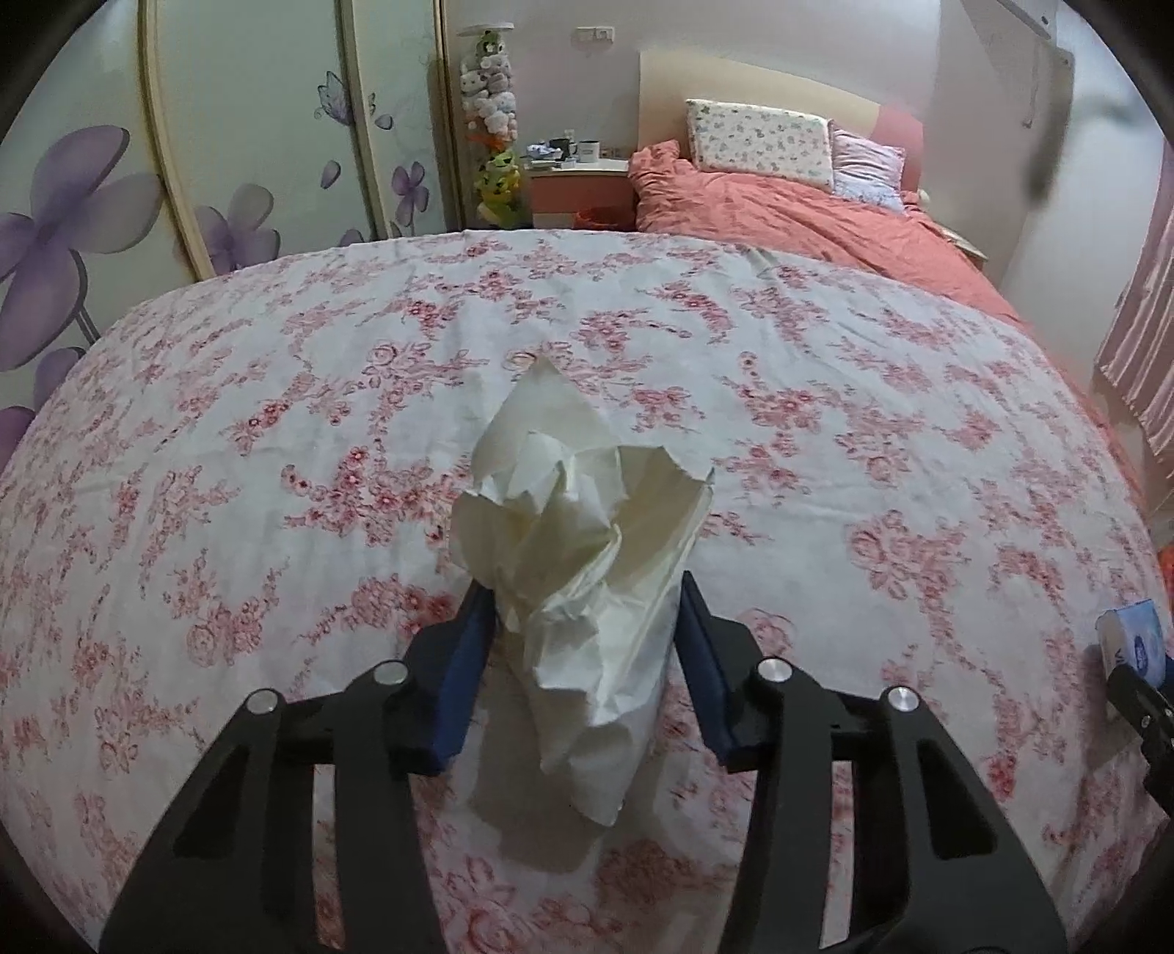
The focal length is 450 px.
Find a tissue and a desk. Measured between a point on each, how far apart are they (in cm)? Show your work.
Tissue: pixel (587, 580), depth ≈ 9.4 cm
Desk: pixel (221, 476), depth ≈ 16.2 cm
Gap in the image plane ≈ 17.3 cm
Depth gap = 16.2 − 9.4 = 6.8 cm
Total distance = √(gap in the image plane² + depth gap²) = √(17.3² + 6.8²) = 18.6 cm
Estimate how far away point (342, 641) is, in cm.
12.0
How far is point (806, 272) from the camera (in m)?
0.290
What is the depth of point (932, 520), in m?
0.149
